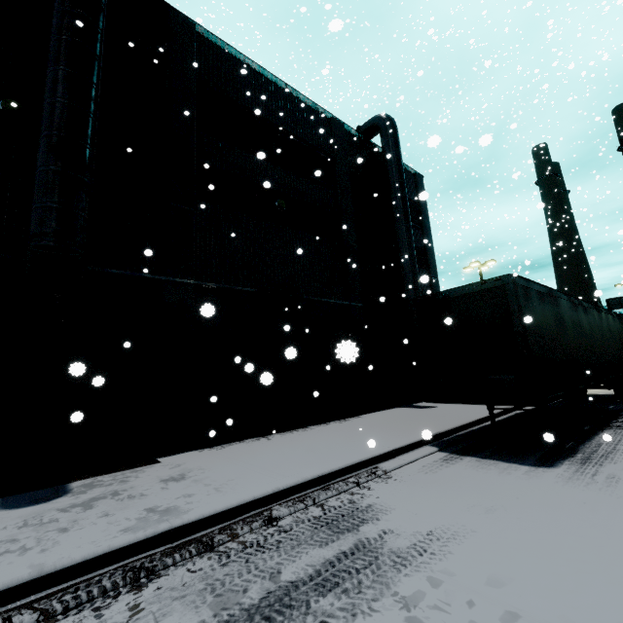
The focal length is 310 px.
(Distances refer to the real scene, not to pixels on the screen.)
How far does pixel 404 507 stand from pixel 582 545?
2132mm

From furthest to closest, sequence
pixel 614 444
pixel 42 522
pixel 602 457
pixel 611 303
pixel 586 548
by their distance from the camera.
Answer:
pixel 611 303 → pixel 614 444 → pixel 602 457 → pixel 42 522 → pixel 586 548

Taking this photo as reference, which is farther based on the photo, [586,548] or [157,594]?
[586,548]

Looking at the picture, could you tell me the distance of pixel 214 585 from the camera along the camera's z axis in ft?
10.9

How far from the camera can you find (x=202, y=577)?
3473 millimetres

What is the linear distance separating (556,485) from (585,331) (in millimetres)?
7225

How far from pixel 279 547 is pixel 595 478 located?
562cm

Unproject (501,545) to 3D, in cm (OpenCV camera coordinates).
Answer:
(224, 276, 367)

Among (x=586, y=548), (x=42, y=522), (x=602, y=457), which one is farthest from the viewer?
(x=602, y=457)

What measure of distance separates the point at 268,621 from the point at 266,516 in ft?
6.44

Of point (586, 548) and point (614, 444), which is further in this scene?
point (614, 444)

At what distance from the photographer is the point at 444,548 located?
370cm

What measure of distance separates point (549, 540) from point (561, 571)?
611 mm

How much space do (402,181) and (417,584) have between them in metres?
16.6

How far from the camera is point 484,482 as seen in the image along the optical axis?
5664mm

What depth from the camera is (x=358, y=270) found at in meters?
15.1

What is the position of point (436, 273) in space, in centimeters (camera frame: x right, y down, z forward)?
(820, -252, 2042)

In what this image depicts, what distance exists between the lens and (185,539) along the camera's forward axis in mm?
4195

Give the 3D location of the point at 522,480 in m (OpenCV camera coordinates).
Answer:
(3.81, 3.05, 5.63)

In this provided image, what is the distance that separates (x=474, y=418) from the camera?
34.7 ft

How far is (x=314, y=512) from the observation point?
16.1ft

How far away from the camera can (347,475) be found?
6.28m
